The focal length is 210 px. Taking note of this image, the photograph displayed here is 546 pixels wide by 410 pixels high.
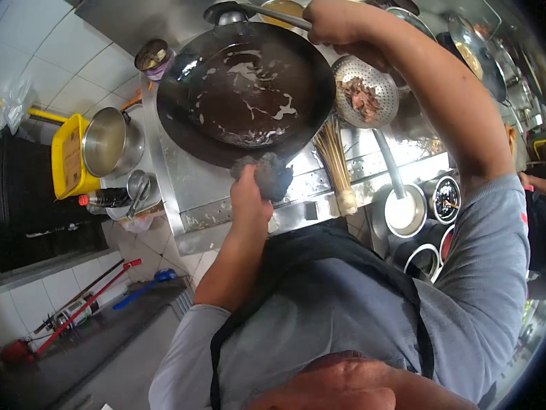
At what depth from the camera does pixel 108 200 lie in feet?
1.923

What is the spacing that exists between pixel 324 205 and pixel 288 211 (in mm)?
113

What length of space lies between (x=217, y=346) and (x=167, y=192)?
2.007ft

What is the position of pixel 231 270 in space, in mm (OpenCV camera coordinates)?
(-69, 114, 345)

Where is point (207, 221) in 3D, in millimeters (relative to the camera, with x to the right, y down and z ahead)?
(-224, 57, 700)

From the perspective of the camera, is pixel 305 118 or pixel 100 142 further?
pixel 100 142

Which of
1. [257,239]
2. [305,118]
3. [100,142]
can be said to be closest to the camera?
[257,239]

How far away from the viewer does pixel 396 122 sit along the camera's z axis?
620 mm

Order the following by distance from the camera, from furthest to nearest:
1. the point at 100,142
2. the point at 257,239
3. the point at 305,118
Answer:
1. the point at 100,142
2. the point at 305,118
3. the point at 257,239

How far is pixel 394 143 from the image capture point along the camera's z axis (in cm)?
64.6

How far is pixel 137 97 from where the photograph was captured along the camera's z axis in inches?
35.85

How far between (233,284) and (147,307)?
1.196 meters

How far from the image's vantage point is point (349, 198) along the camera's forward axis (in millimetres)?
583

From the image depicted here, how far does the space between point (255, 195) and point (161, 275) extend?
4.404ft

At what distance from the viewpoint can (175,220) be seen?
2.265ft

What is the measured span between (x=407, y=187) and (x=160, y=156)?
0.873 m

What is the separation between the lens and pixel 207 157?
42.8 centimetres

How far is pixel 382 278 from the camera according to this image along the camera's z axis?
229 mm

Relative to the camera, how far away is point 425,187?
0.602 metres

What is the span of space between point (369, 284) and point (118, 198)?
32.15 inches

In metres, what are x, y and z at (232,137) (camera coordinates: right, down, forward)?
(-0.099, -0.169, 0.496)

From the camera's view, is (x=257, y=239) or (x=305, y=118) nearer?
(x=257, y=239)
